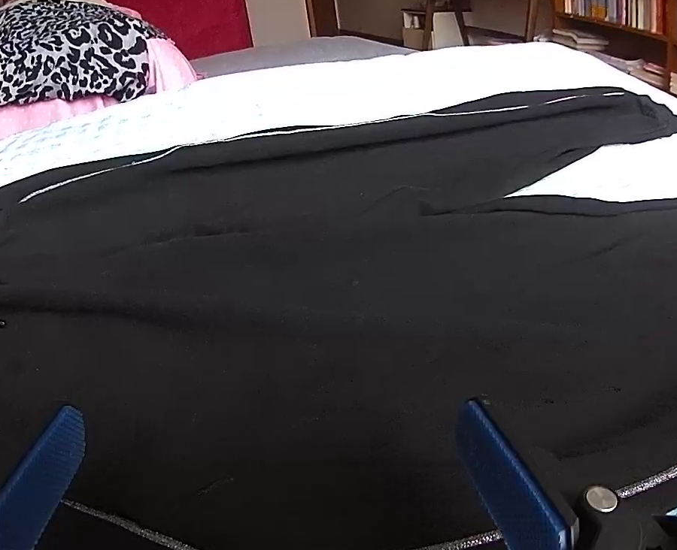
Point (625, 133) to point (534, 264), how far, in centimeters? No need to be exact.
32 centimeters.
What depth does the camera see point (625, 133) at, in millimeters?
420 millimeters.
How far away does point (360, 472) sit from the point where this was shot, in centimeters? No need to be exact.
14 centimeters.
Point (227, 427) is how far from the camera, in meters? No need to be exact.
0.16 meters.
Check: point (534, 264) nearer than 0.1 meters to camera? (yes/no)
No.
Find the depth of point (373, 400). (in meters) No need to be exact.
0.17 meters.
